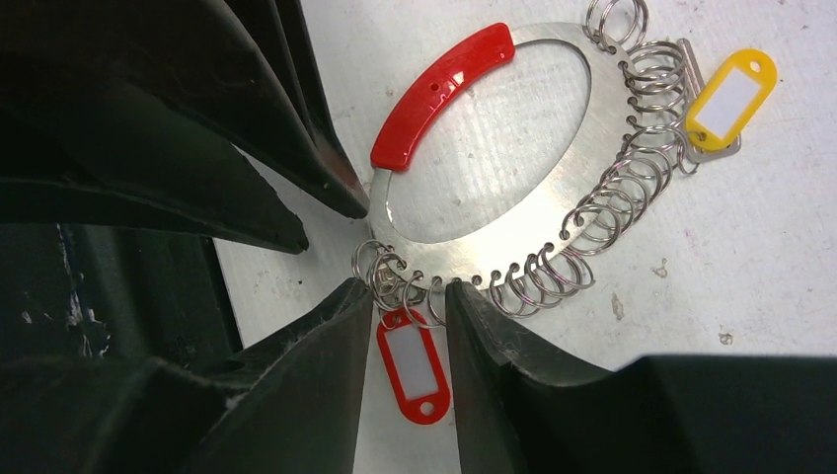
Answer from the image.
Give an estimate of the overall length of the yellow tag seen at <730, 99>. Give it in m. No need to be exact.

Roughly 0.05 m at its longest.

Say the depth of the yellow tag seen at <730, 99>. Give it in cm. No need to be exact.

About 18 cm from the camera.

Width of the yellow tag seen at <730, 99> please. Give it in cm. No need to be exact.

Maybe 2 cm.

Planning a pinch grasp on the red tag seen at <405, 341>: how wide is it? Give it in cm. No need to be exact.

Approximately 2 cm.

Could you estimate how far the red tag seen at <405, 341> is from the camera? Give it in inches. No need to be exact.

Estimated at 7 in.

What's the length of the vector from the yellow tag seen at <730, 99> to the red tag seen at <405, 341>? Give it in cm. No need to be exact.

Looks like 17 cm.

